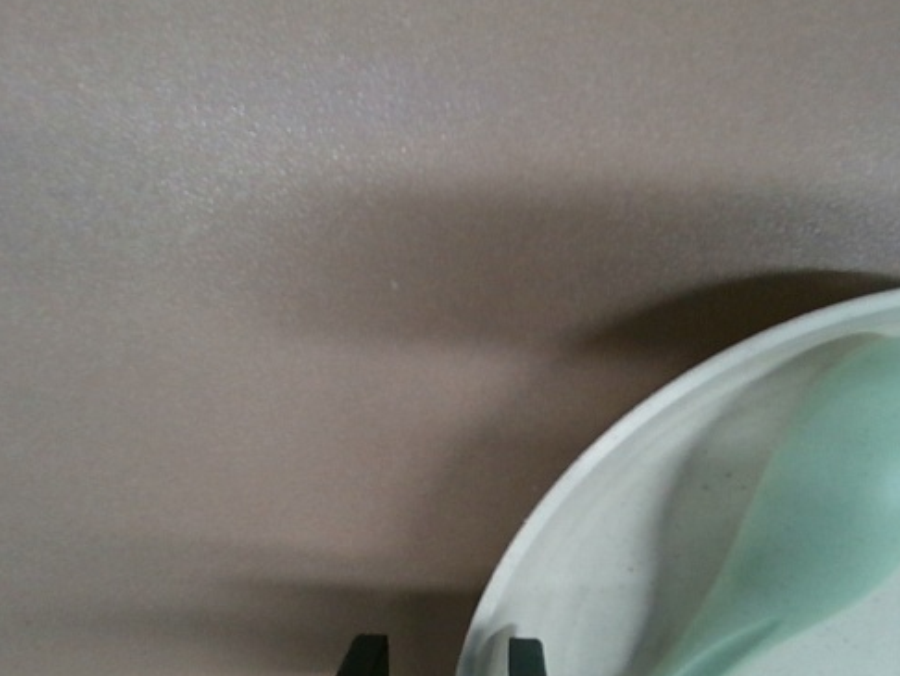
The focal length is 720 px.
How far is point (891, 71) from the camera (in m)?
0.140
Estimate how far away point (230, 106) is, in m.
0.139
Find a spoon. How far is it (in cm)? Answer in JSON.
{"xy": [865, 463], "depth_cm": 13.7}
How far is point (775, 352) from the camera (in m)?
0.136
